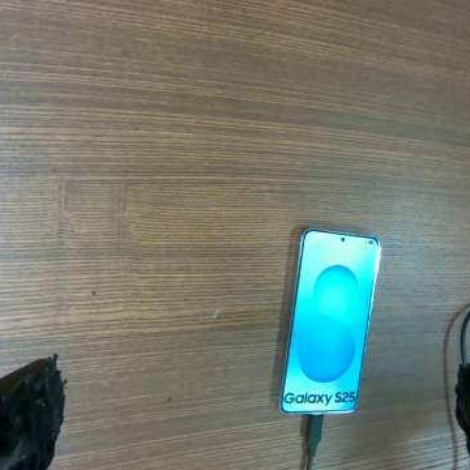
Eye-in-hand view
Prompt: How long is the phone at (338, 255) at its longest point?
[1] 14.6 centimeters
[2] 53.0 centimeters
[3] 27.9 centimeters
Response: [1]

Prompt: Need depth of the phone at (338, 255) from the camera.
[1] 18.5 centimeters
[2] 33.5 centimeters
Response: [2]

